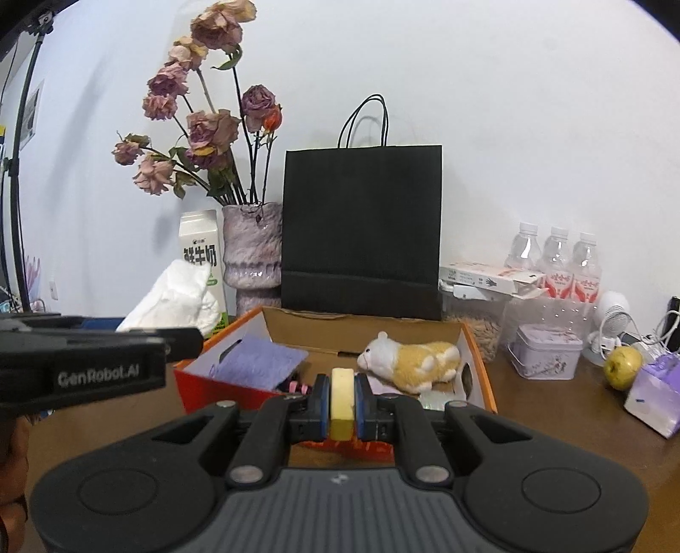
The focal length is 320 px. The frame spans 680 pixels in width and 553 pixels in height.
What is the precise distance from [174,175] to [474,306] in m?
0.539

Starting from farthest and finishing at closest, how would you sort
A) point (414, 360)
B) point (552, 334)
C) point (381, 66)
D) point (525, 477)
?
point (381, 66)
point (552, 334)
point (414, 360)
point (525, 477)

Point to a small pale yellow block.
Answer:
(342, 397)

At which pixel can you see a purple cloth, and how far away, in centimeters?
(259, 361), 38.8 centimeters

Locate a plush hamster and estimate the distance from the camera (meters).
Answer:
[415, 361], 0.374 meters

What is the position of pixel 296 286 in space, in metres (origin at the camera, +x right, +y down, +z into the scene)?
(-0.073, -0.032, 0.515)

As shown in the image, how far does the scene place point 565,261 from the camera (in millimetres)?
445

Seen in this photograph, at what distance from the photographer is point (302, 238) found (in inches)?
19.33

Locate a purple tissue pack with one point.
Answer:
(656, 395)

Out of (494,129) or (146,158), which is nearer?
(146,158)

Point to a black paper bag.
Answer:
[361,229]

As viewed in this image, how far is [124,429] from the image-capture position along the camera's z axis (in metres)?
0.292

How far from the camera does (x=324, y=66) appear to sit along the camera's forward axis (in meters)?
0.485

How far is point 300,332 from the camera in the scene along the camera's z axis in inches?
20.01

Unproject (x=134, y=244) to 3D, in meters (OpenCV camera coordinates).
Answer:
(-0.596, -0.181, 0.763)

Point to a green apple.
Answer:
[622, 366]

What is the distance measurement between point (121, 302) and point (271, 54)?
0.848m

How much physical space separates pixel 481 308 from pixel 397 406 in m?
0.405

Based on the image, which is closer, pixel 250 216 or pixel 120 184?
pixel 250 216

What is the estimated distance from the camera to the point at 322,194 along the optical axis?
0.464m

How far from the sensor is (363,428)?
0.090 meters

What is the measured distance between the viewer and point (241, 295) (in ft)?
1.816

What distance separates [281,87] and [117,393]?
649 millimetres
